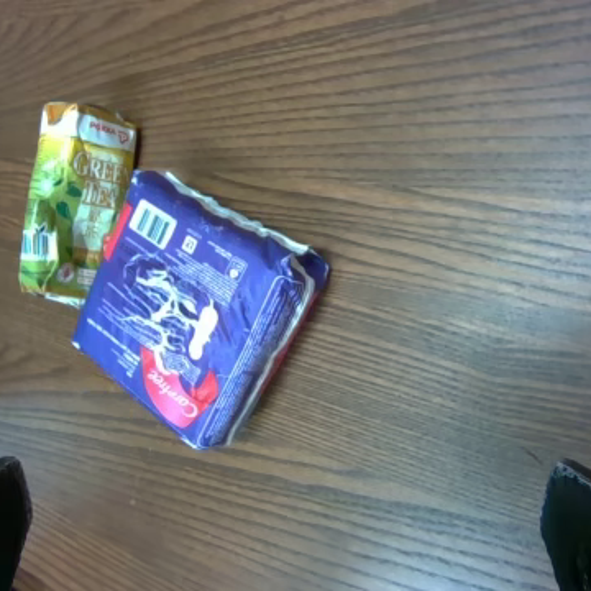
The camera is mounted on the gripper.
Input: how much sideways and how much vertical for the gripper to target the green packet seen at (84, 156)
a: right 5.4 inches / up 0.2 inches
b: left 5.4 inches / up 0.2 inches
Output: b
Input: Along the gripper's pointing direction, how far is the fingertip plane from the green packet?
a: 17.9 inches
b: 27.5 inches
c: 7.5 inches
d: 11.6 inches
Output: d
